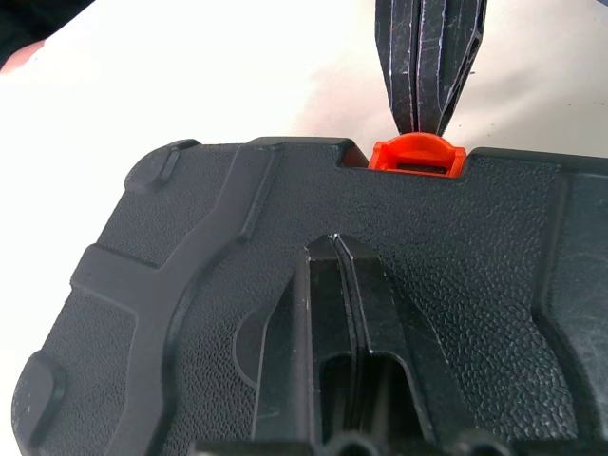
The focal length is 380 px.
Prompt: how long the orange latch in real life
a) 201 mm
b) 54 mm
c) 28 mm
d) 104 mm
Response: c

